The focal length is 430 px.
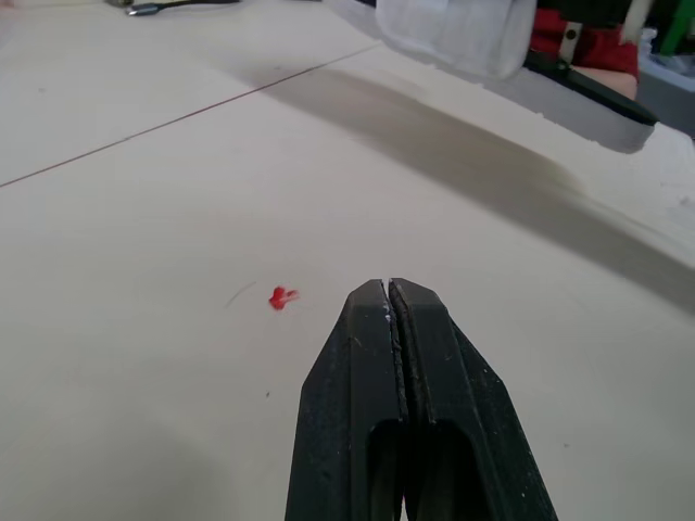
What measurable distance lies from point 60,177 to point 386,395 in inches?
8.26

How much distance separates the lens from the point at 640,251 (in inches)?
11.20

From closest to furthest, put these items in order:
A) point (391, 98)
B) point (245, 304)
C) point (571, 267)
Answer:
point (245, 304) < point (571, 267) < point (391, 98)

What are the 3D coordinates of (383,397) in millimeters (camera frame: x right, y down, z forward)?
(5, 20, 62)

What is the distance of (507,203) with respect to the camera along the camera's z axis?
286 millimetres

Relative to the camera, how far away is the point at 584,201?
31.7cm

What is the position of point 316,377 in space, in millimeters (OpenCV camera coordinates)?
(-5, 18, 67)

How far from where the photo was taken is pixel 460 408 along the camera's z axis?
6.1 centimetres

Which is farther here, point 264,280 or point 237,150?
point 237,150

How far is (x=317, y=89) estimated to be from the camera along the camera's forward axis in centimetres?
34.9

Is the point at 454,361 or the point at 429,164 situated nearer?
the point at 454,361

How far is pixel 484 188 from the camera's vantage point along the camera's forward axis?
29.4 centimetres

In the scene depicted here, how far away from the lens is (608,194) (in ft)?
1.09

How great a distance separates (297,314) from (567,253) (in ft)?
0.59

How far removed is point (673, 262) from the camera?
11.20 inches

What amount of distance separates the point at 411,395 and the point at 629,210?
1.112 feet

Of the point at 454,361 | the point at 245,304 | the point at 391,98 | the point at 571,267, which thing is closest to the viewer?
the point at 454,361

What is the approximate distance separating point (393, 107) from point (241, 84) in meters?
0.12

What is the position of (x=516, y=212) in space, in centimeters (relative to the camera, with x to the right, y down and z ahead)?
(11.2, -3.3, 28.1)

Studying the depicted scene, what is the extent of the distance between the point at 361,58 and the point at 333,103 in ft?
0.40

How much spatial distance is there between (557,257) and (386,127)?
0.513 ft

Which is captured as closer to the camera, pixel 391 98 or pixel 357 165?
pixel 357 165

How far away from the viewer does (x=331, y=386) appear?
65mm
